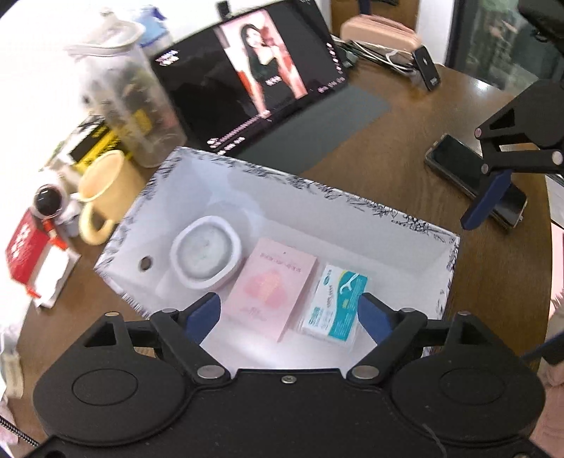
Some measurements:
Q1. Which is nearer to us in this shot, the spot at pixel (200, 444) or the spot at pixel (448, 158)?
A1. It looks like the spot at pixel (200, 444) is nearer.

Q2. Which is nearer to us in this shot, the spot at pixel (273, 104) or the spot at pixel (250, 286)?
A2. It looks like the spot at pixel (250, 286) is nearer.

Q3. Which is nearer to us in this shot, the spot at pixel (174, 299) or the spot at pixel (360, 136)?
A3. It looks like the spot at pixel (174, 299) is nearer.

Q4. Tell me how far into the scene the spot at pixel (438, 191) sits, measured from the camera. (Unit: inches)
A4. Around 12.7 inches.

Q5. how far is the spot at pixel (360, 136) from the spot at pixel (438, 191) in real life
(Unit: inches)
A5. About 6.1 inches apart.

